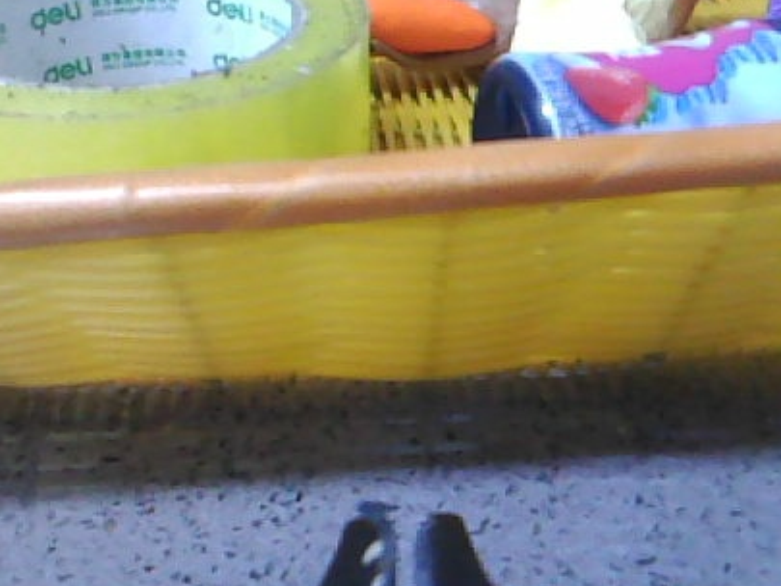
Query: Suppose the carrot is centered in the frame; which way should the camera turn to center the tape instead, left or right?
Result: Left.
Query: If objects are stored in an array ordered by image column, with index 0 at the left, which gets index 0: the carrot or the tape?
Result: The tape.
